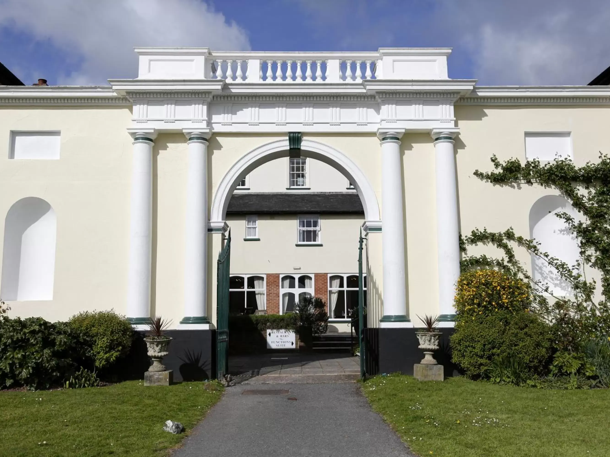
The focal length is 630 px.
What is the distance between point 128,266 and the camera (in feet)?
40.5

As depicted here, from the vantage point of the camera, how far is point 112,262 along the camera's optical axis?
1247 centimetres

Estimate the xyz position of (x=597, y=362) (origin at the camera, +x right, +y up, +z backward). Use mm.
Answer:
(5126, -2338, -10833)

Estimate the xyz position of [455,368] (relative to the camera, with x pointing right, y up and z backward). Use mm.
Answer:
(2866, -2663, -11826)

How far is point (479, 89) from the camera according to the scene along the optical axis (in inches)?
507

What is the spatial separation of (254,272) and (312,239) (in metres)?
2.81

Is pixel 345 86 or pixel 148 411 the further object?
pixel 345 86

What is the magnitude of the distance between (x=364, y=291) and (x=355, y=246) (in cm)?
827

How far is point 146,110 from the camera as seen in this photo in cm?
1265

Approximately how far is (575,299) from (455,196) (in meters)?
3.13

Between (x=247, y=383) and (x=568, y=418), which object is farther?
(x=247, y=383)

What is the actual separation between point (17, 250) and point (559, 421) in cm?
1054

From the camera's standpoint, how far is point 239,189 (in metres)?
27.8

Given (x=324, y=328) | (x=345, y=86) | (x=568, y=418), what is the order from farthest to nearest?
(x=324, y=328) > (x=345, y=86) > (x=568, y=418)

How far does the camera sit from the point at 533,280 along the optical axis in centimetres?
1254

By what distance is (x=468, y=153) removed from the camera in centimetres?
1285

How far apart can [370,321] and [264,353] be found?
25.8 feet

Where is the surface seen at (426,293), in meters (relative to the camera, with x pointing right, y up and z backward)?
(2.42, -1.30, -12.42)

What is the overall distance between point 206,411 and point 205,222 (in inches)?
165

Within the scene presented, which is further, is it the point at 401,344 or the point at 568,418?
the point at 401,344

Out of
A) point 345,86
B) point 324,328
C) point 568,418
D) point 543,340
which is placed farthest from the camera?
point 324,328

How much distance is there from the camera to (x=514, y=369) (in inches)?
418

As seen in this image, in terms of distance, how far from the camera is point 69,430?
7722mm
